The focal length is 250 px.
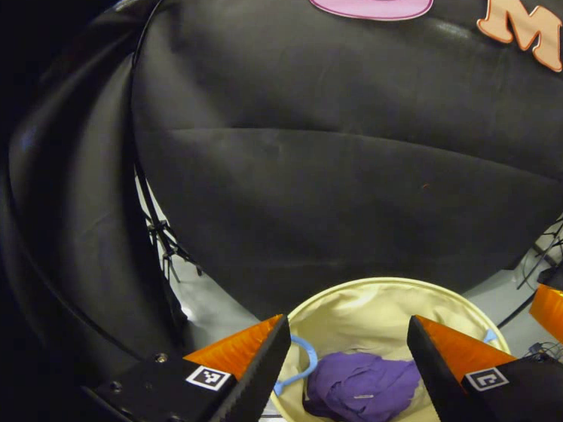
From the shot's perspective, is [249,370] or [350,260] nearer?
[249,370]

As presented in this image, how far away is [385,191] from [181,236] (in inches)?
20.28

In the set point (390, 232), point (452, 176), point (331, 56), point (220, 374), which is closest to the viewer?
point (220, 374)

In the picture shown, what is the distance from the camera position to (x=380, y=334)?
408 millimetres

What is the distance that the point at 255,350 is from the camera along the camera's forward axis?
100 millimetres

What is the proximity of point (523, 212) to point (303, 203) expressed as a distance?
613mm

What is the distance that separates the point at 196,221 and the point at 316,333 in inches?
15.14

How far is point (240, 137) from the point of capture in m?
0.443

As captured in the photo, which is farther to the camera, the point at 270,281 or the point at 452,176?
the point at 270,281

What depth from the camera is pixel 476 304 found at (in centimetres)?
68.5

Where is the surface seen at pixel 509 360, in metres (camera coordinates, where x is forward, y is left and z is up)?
(0.047, -0.089, -0.075)

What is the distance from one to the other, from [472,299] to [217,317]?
1.040 meters

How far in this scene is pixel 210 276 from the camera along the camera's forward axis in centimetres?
67.1

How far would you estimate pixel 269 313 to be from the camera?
76.7cm

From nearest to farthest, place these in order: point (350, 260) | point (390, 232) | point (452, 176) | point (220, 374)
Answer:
point (220, 374)
point (452, 176)
point (390, 232)
point (350, 260)

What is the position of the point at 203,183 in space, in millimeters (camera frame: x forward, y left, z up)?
(499, 172, 65)

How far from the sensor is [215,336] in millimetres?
747

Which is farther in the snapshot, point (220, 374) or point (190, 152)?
point (190, 152)

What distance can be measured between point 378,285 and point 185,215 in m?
0.457

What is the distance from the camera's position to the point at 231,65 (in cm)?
36.6

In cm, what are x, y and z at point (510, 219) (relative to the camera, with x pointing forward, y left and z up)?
(43.6, -61.5, -2.5)

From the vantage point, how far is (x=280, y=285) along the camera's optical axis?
66.9 cm

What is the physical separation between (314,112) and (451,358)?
444 mm
